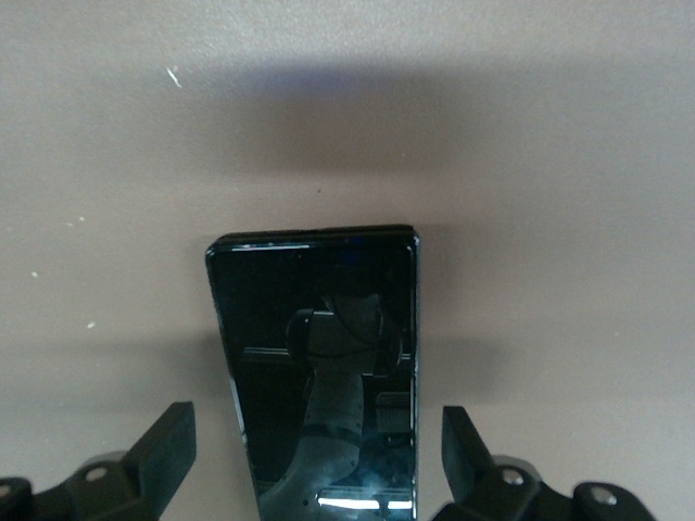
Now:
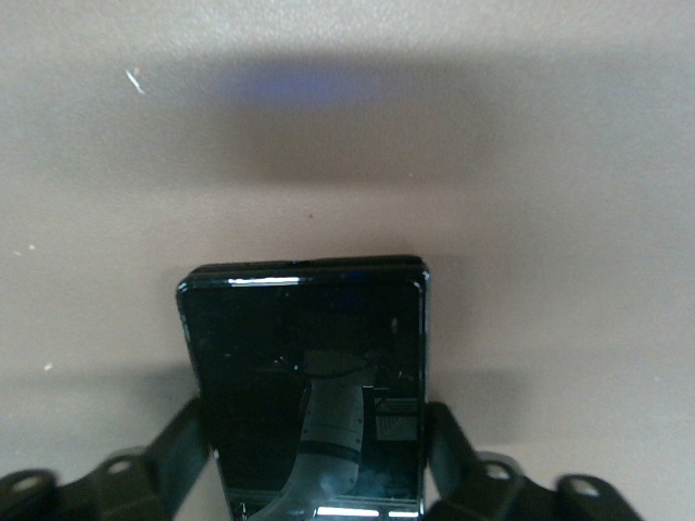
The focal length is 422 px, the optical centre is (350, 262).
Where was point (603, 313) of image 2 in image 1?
[570, 276]
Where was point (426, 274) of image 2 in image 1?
[416, 238]
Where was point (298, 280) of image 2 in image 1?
[309, 244]
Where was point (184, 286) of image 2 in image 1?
[211, 250]
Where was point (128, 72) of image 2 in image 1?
[169, 69]
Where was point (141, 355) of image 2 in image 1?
[172, 314]
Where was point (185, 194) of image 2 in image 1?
[213, 173]
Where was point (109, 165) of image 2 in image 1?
[149, 148]
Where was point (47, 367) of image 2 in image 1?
[90, 325]
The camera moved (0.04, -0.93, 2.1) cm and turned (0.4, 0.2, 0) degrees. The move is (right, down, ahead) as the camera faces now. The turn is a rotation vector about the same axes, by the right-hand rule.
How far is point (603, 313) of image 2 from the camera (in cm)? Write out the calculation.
Same point in image 1: (570, 276)
Lens distortion: small
Without the rotation = (570, 276) rotated by (-0.4, -0.2, 0) degrees = (568, 279)
Shift in x = 568 − 603 = -35 px
Pixels from centre = 568 − 350 = 218 px
Depth = (focal length × move right − pixels from centre × move ahead) ÷ shift = (422 × 0.04 − 218 × 2.1) ÷ (-35) = (16.88 − 457.8) ÷ (-35) = -440.92 ÷ (-35) = 12.6 cm
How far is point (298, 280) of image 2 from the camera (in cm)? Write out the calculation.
Same point in image 1: (309, 244)
Lens distortion: small
Without the rotation = (309, 244) rotated by (-0.4, -0.2, 0) degrees = (308, 247)
Shift in y = 247 − 280 = -33 px
Pixels from centre = 247 − 262 = -15 px
Depth = (focal length × move down − pixels from centre × move ahead) ÷ shift = (422 × (-0.93) − (-15) × 2.1) ÷ (-33) = (-392.46 − (-31.5)) ÷ (-33) = -360.96 ÷ (-33) = 10.9 cm
